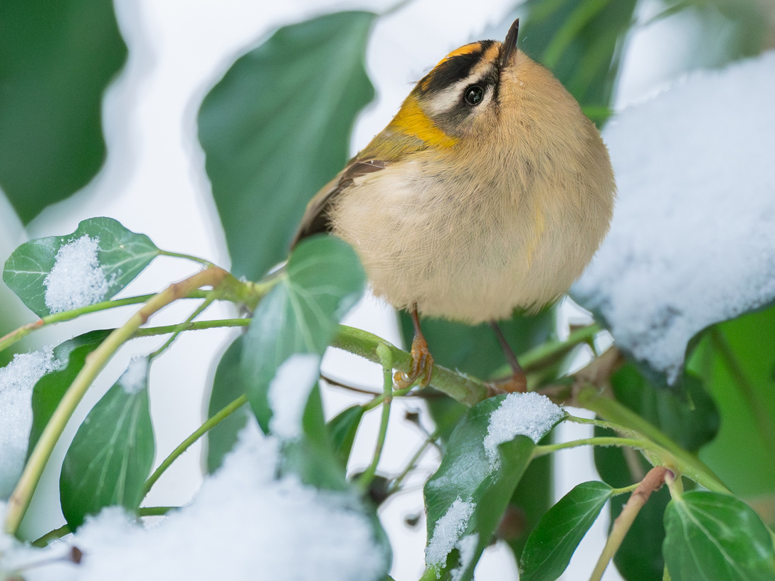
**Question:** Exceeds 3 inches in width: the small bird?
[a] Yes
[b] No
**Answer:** [b] No

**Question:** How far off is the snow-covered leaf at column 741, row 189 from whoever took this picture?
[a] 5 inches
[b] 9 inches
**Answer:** [b] 9 inches

